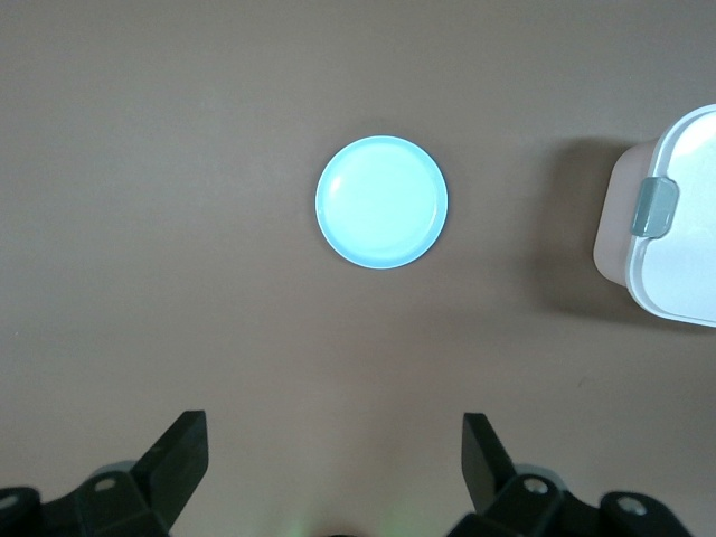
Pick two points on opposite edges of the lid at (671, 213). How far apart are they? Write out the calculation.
Real size ≈ 21.2 cm
Opposite edges: (671, 126), (671, 318)
Size in pixels = 318 - 126 = 192 px
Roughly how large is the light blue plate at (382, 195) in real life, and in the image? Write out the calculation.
Real size ≈ 18.6 cm
Opposite edges: (381, 135), (381, 267)
Size in pixels = 267 - 135 = 132 px
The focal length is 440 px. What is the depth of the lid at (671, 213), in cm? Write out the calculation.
Depth = focal length × real size / size in pixels = 440 × 21.2 / 192 = 48.6 cm
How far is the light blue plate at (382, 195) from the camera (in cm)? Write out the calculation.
Depth = focal length × real size / size in pixels = 440 × 18.6 / 132 = 62.0 cm
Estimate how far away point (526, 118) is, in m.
0.61
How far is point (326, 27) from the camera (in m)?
0.60
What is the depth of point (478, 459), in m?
0.13
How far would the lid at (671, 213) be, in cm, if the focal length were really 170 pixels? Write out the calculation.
Depth = focal length × real size / size in pixels = 170 × 21.2 / 192 = 18.8 cm
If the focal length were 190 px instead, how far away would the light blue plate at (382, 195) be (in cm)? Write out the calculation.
Depth = focal length × real size / size in pixels = 190 × 18.6 / 132 = 26.8 cm
